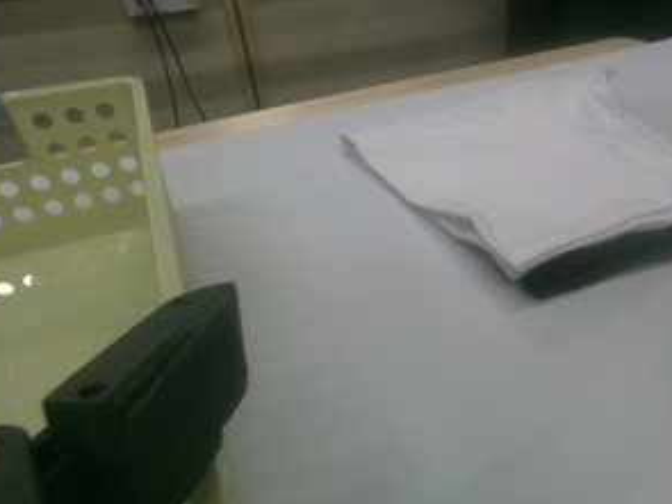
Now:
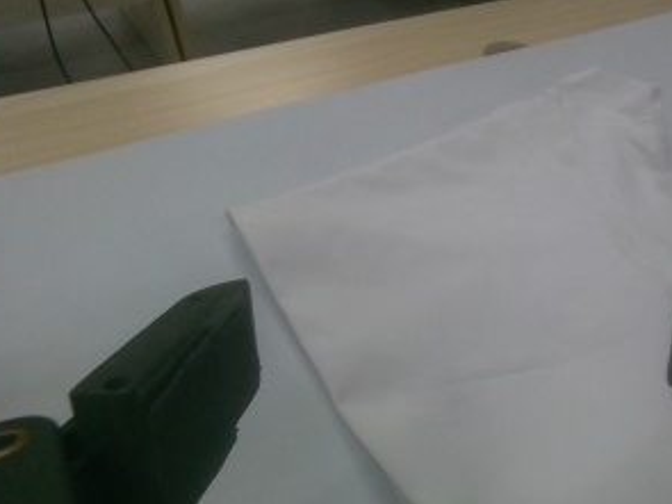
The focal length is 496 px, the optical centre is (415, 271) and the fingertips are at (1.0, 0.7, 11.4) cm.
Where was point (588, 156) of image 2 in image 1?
[564, 105]
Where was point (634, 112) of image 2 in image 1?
[593, 81]
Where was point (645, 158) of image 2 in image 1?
[603, 103]
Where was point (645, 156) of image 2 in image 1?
[603, 102]
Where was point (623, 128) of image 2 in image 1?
[586, 89]
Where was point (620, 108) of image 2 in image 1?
[584, 81]
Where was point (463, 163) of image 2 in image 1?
[483, 114]
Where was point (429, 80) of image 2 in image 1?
[458, 85]
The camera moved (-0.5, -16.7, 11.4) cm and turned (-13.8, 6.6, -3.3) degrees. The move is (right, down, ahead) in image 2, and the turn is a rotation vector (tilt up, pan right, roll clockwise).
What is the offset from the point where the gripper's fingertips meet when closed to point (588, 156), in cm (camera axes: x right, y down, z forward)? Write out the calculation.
Same point in image 1: (564, 105)
Lens distortion: small
Without the rotation = (564, 105) rotated by (13.8, -6.6, 3.3) degrees = (530, -26)
Shift in y = -26 - 156 = -182 px
Pixels from centre = -26 - 271 = -297 px
Depth = (focal length * move down - pixels from centre * move ahead) / shift = (496 * (-16.7) - (-297) * 11.4) / (-182) = (-8283.2 - (-3385.8)) / (-182) = -4897.4 / (-182) = 26.9 cm
Right of the camera = (x - centre x) * depth / focal length = (588 - 415) * 26.9 / 496 = 9.4 cm
Down from the camera = (y - centre y) * depth / focal length = (156 - 271) * 26.9 / 496 = -6.2 cm
Offset = (right, down, depth) - fingertips = (9.4, -6.2, 26.9) - (1.0, 0.7, 11.4) = (8.4, -6.9, 15.5) cm
Between the fingers? no
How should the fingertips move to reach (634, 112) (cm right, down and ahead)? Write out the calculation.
Same point in image 1: (593, 81)
Lens distortion: small
Without the rotation = (593, 81) rotated by (13.8, -6.6, 3.3) degrees = (564, -52)
Shift in y = -52 - 112 = -164 px
Pixels from centre = -52 - 271 = -323 px
Depth = (focal length * move down - pixels from centre * move ahead) / shift = (496 * (-16.7) - (-323) * 11.4) / (-164) = (-8283.2 - (-3682.2)) / (-164) = -4601 / (-164) = 28.1 cm
Right of the camera = (x - centre x) * depth / focal length = (634 - 415) * 28.1 / 496 = 12.4 cm
Down from the camera = (y - centre y) * depth / focal length = (112 - 271) * 28.1 / 496 = -9.0 cm
Offset = (right, down, depth) - fingertips = (12.4, -9.0, 28.1) - (1.0, 0.7, 11.4) = (11.4, -9.7, 16.7) cm
Between the fingers? no
